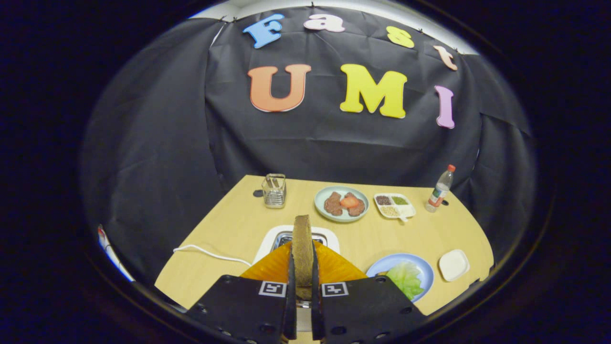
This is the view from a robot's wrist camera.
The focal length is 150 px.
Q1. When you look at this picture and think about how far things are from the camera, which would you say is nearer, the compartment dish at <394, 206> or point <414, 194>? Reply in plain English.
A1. Comparing how far the compartment dish at <394, 206> and point <414, 194> are from the camera, the nearer is the compartment dish at <394, 206>.

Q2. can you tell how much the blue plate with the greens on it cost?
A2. no, the photo doesn't show what the plate cost.

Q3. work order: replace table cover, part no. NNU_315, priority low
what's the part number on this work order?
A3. NNU_315

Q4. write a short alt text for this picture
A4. a gripper holds a brownish slice over a wooden table with plates of food, in front of a black curtain with colorful letters.

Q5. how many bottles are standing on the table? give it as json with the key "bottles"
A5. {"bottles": 1}

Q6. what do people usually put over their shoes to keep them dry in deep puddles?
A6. rubber overshoes or galoshes

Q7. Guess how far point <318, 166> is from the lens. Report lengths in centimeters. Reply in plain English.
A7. Point <318, 166> is at a depth of 81.9 centimetres.

